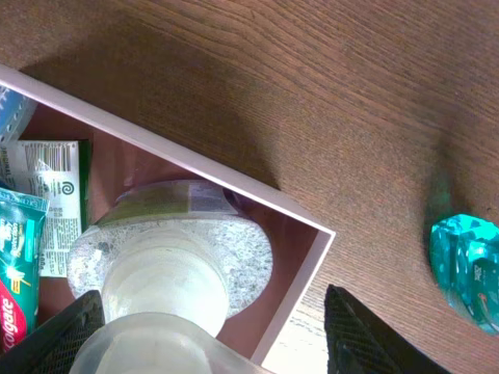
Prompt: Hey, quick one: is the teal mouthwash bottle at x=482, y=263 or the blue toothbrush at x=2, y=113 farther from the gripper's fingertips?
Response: the teal mouthwash bottle

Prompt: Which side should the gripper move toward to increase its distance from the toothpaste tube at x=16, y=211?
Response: right

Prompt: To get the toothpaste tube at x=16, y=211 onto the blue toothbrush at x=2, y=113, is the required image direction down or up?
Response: up

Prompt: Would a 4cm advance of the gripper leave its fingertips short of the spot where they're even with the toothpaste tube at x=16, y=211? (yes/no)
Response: yes

